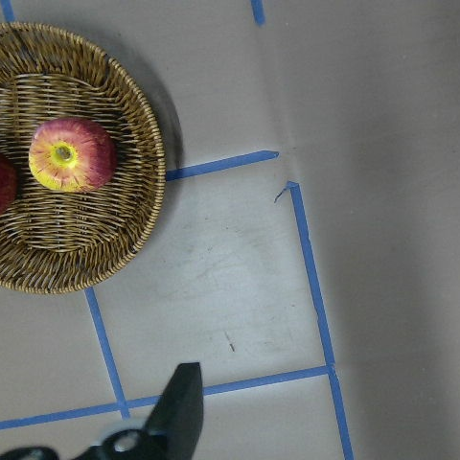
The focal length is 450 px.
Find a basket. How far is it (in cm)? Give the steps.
Position in the image: (56, 243)
Endpoints: (73, 34), (73, 290)
Apparent size = 290 − 34 = 256 px
Real size ≈ 23.2 cm
Depth = focal length × real size ÷ apparent size = 450 × 23.2 ÷ 256 = 40.8 cm
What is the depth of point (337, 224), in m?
0.448
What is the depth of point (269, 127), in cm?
43.1
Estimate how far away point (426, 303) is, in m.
0.462
